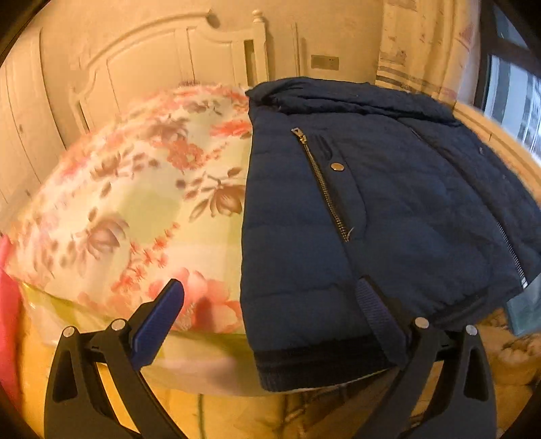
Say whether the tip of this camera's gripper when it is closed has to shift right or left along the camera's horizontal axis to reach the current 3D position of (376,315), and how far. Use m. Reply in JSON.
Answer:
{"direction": "right", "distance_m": 0.050}

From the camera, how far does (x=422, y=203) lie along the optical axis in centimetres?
15.5

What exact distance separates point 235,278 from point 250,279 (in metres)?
0.016

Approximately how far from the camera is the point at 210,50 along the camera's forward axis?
870 millimetres

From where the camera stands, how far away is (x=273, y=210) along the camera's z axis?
0.157 m

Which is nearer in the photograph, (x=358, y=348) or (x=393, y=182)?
(x=358, y=348)

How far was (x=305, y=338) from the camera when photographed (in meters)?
0.092

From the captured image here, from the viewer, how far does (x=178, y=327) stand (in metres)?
0.107

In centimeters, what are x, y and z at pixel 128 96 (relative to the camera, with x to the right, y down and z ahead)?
(-97.1, -87.5, 99.5)

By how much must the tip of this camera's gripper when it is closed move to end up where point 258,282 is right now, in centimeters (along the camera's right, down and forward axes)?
(-0.6, -0.1, -1.2)

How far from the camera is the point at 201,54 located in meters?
0.884

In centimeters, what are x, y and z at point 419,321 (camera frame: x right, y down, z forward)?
(6.1, 4.0, 6.2)

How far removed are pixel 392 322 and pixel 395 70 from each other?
3.964 feet

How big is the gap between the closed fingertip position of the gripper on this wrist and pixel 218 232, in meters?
0.059

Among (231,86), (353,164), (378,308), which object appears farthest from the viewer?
(231,86)

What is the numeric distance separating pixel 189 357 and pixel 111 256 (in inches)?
4.19

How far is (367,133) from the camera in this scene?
25.0 centimetres

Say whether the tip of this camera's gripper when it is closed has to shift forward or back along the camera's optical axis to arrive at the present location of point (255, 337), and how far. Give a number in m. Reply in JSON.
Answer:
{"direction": "back", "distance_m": 0.036}

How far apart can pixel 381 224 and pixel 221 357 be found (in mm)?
144

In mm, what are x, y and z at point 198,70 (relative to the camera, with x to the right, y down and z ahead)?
(-433, -924, 960)

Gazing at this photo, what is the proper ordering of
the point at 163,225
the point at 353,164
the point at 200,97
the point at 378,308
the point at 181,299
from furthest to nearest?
the point at 200,97
the point at 353,164
the point at 163,225
the point at 181,299
the point at 378,308

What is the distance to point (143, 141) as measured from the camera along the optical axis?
232 millimetres

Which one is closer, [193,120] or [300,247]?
[300,247]

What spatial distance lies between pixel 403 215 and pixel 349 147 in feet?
0.370

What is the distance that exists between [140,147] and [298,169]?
0.204 metres

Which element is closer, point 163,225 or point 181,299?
point 181,299

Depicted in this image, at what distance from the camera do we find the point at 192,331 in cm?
10.6
